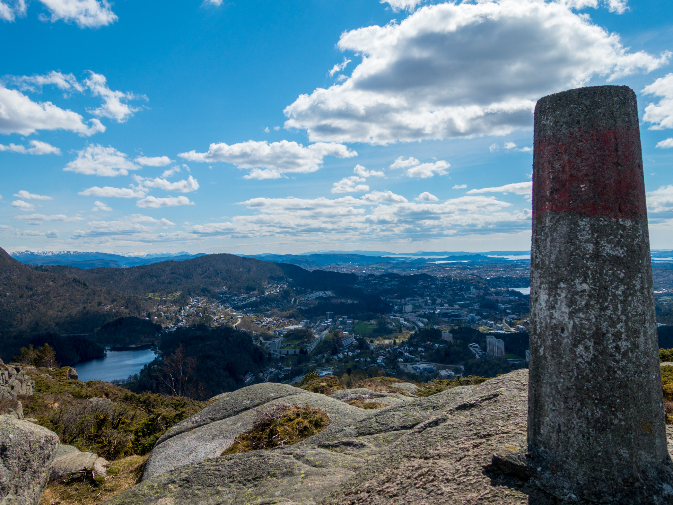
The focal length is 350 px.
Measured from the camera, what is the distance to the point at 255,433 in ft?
27.6

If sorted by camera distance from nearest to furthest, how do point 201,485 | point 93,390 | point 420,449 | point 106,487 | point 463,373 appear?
point 420,449 < point 201,485 < point 106,487 < point 93,390 < point 463,373

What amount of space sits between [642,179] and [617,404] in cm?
195

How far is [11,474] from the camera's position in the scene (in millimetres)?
6175

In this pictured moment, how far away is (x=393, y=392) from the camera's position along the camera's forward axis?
1429 cm

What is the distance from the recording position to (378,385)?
761 inches

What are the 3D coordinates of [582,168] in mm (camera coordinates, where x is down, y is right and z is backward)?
(-725, 2130, -3085)

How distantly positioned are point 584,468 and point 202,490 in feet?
15.6

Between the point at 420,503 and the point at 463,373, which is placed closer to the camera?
the point at 420,503

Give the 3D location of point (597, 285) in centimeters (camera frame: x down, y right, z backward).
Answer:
(27, 219, -298)

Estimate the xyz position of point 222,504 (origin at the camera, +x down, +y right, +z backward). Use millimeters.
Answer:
(3291, -1491, -4596)

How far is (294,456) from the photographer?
5745mm

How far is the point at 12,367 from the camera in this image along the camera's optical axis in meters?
37.9

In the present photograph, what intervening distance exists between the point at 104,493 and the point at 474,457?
9.41m

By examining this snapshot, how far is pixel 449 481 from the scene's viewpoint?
11.4 feet

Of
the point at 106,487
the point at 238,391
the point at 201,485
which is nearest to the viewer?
the point at 201,485

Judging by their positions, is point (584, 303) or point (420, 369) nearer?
point (584, 303)

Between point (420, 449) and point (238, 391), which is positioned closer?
point (420, 449)

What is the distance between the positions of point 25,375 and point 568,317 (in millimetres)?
47270

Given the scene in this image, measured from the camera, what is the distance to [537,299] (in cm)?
330

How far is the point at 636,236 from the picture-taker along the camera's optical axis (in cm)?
303

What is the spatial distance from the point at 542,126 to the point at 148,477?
1001 centimetres

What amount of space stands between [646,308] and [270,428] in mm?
7642
